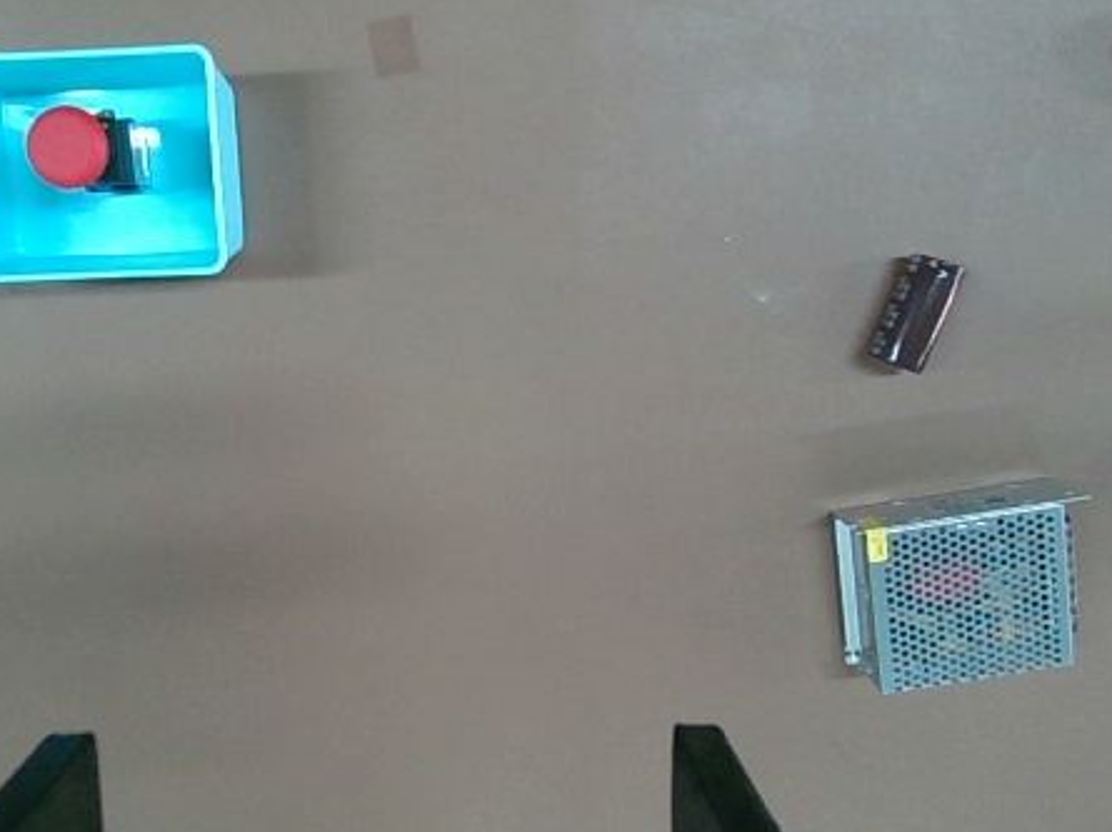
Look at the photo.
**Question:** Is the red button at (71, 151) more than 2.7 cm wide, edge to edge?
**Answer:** Yes

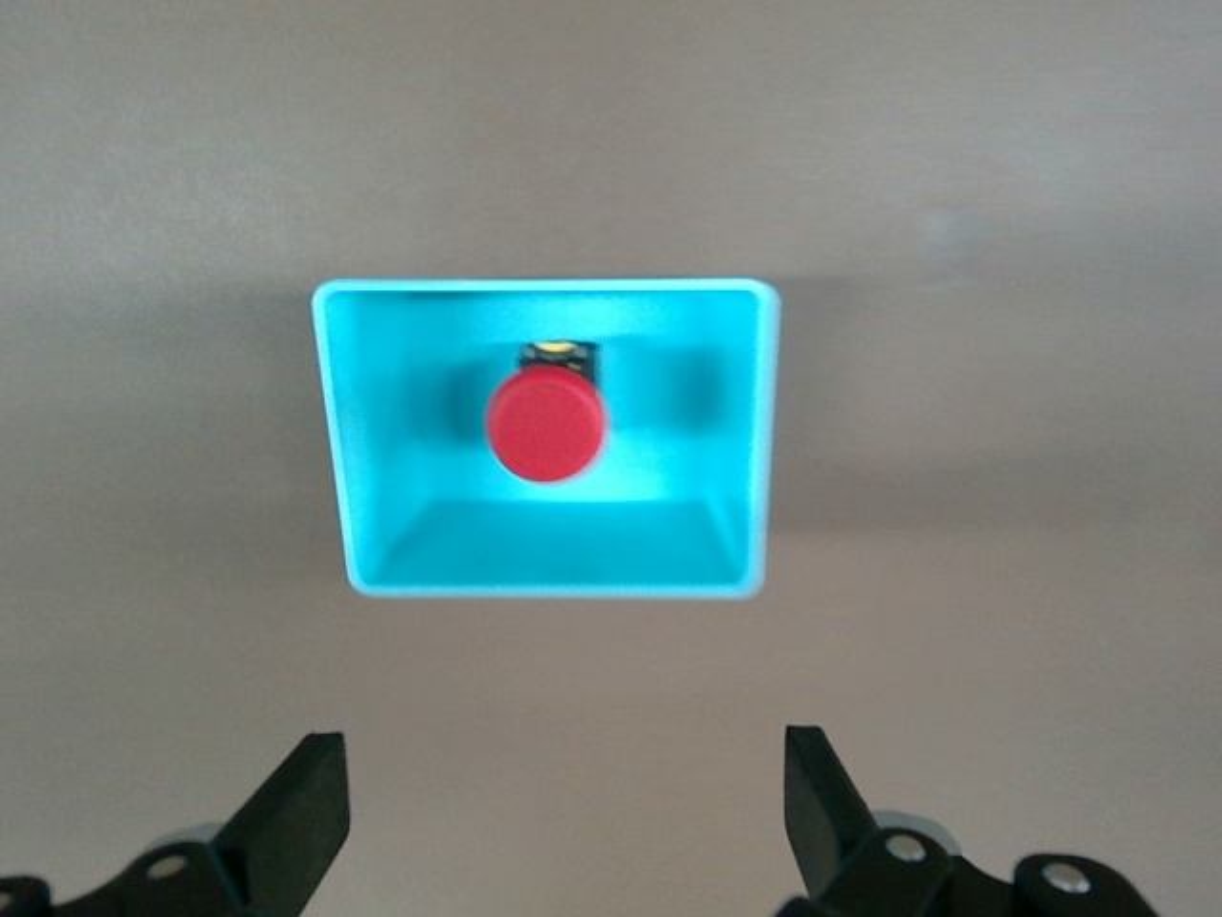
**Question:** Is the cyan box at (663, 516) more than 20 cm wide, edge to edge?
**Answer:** No

